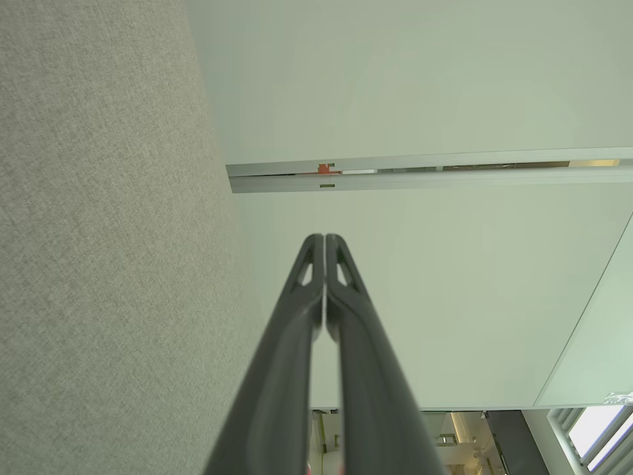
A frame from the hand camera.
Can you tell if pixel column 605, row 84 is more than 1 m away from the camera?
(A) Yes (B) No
B
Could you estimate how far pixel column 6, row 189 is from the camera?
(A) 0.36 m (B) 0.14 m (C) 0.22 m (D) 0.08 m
B
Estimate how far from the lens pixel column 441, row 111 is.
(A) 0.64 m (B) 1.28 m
A
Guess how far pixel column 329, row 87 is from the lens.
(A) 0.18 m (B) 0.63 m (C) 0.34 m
B
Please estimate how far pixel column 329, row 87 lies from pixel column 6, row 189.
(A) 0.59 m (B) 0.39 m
A
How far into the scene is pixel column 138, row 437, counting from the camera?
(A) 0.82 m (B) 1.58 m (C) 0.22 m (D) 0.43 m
C
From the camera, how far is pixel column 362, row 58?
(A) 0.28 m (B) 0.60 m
B
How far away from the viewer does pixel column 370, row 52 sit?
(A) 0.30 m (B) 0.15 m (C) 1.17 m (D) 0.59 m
D
